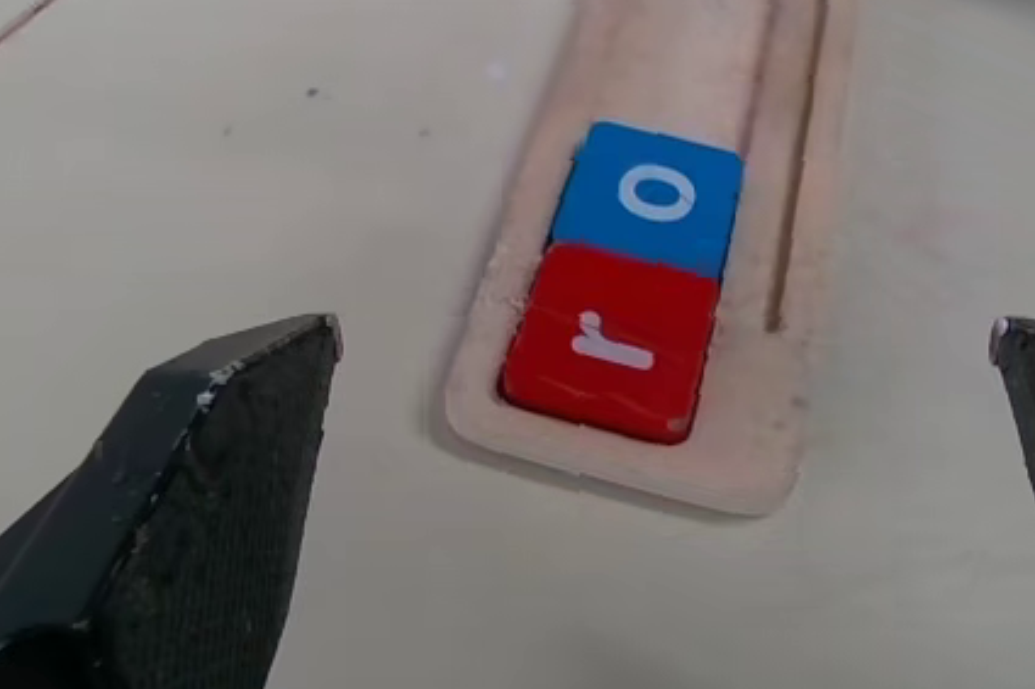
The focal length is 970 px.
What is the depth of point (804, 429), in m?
0.15
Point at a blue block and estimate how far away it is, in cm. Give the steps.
Position in the image: (646, 198)
Edge pixels: (571, 179), (733, 216)
Span in pixels = sqrt((733 - 571)**2 + (216 - 179)**2) = 166 px
Real span ~ 2.9 cm
Distance from the camera = focal length * real span / span in pixels = 970 * 2.9 / 166 = 16.9 cm
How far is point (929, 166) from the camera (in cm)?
18.8
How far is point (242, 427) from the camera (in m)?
0.08
